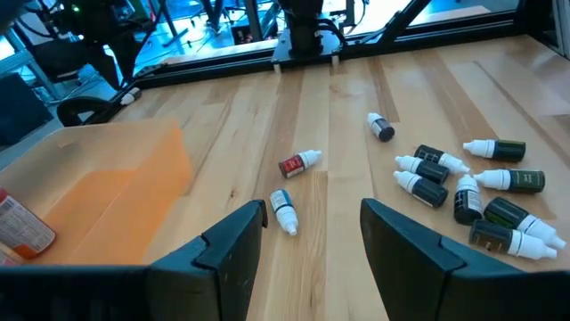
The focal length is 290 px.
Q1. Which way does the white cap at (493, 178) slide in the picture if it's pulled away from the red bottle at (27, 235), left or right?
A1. right

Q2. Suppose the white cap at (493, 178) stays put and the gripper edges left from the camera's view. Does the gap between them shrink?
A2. no

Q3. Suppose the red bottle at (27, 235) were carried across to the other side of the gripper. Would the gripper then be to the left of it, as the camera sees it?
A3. yes

